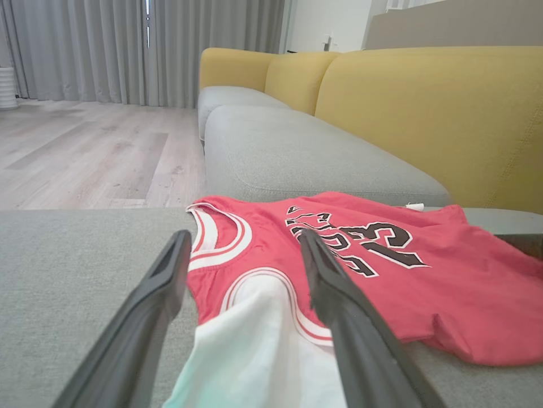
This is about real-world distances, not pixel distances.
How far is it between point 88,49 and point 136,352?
3.80 metres

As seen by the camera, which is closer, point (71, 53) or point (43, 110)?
point (43, 110)

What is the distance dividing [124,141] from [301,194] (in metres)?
1.69

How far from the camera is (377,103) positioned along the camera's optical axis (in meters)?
1.09

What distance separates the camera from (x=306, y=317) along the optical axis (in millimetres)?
198

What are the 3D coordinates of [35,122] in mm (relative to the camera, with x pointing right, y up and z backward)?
(-1843, 645, -1977)

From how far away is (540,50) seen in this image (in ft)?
2.09

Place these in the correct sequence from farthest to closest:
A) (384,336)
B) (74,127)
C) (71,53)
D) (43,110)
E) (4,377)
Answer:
1. (71,53)
2. (43,110)
3. (74,127)
4. (4,377)
5. (384,336)

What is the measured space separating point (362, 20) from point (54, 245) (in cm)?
200.3

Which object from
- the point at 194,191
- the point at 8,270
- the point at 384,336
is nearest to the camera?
the point at 384,336

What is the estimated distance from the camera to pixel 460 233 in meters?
0.33

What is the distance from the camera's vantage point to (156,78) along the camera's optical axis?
3.12 m

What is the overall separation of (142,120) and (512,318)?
8.894ft

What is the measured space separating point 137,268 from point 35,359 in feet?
0.32

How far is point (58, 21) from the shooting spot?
2.64 meters

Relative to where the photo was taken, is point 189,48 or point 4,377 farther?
point 189,48

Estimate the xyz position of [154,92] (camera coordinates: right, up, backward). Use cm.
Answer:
(-138.3, 132.2, -317.7)

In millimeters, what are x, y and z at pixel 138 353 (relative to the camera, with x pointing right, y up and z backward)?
(-30, -34, -58)

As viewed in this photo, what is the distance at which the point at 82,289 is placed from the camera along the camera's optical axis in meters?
0.20

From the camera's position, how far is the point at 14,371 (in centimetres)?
14.0

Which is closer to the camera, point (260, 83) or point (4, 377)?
point (4, 377)

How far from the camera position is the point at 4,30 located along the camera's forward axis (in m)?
2.52

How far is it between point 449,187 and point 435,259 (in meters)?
0.56
